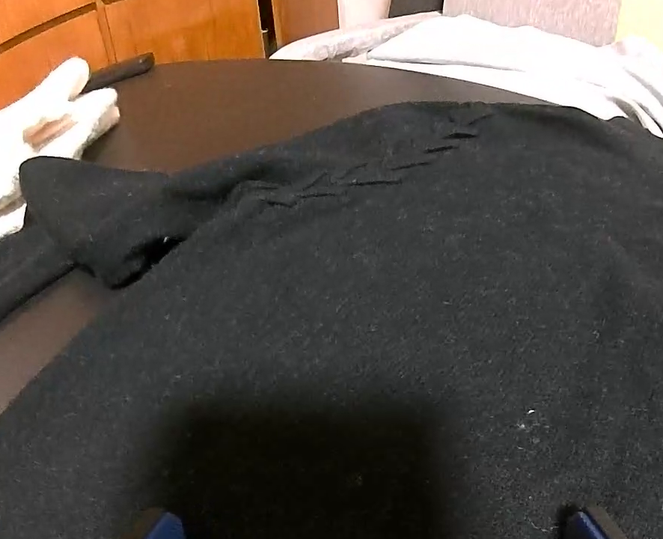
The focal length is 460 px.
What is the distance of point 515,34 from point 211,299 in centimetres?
78.0

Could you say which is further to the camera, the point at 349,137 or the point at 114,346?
the point at 349,137

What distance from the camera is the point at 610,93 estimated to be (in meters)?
0.546

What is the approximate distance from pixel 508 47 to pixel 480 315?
2.191 feet

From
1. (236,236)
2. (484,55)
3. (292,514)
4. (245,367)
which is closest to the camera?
(292,514)

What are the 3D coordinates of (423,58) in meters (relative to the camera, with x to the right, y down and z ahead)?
(0.141, -0.355, 0.695)

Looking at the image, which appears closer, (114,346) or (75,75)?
(114,346)

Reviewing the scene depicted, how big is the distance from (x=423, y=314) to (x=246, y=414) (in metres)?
0.074

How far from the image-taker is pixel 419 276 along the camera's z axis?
185mm

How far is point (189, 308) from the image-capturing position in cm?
18.3

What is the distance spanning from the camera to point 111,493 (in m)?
0.123

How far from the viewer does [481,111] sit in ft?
0.983

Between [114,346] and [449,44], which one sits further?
[449,44]

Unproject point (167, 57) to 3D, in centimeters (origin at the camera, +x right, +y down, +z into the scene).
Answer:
(-38.6, -51.4, 95.5)

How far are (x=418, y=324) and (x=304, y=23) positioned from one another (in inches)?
51.72

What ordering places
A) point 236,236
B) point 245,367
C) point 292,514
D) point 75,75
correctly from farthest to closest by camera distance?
point 75,75 → point 236,236 → point 245,367 → point 292,514

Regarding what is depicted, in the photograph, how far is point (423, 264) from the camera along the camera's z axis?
0.190m

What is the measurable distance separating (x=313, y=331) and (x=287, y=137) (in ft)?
0.716

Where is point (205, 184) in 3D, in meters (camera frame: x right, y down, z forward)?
(-0.067, -0.047, 0.237)

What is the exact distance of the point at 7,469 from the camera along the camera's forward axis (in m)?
0.130

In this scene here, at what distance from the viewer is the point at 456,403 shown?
0.136 meters

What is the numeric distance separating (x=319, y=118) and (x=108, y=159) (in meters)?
0.193

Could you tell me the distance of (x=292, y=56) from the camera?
2.315ft
